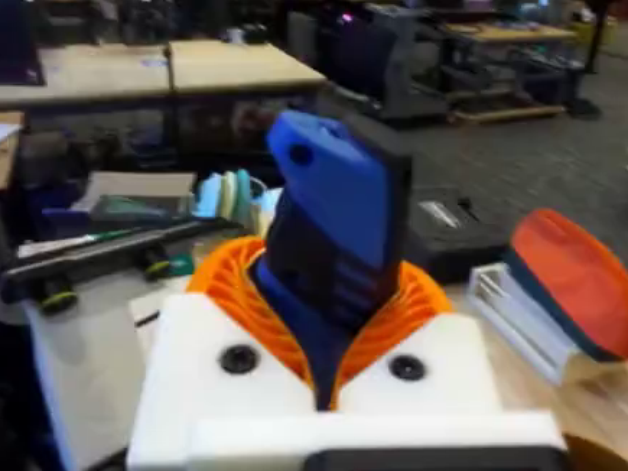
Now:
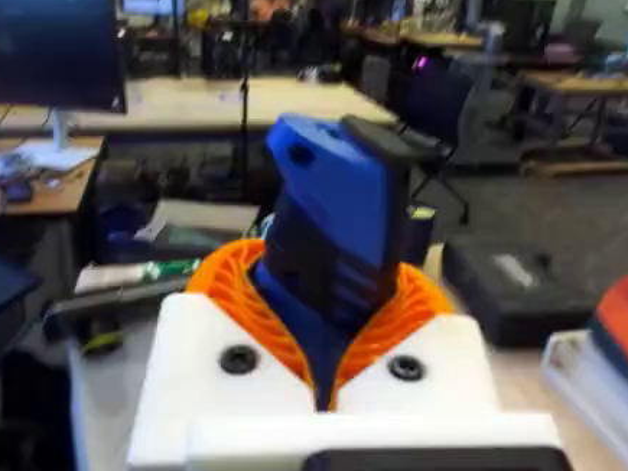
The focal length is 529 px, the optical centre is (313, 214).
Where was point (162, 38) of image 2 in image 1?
[72, 0]
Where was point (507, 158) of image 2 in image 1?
[435, 109]
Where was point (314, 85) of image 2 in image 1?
[240, 46]
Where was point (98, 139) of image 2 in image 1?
[18, 113]
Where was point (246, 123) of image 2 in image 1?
[174, 89]
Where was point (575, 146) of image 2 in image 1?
[498, 95]
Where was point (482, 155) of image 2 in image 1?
[411, 108]
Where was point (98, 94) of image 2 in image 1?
[11, 69]
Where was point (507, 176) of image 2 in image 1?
[436, 127]
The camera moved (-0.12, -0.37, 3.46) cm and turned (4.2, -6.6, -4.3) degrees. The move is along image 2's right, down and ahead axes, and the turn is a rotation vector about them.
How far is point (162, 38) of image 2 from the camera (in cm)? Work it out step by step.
In image 1: (72, 0)
Lens distortion: small
Without the rotation = (72, 0) rotated by (-4.2, 6.6, 4.3) degrees = (161, 38)
Disparity in x = 161 - 162 = -1 px, too small to triangulate
Depth by eye ≈ 334.1 cm
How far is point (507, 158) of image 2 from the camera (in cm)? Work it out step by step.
In image 1: (435, 109)
Lens distortion: small
Without the rotation = (435, 109) rotated by (-4.2, 6.6, 4.3) degrees = (506, 158)
Disparity in x = 506 - 507 = -1 px, too small to triangulate
Depth by eye ≈ 402.6 cm
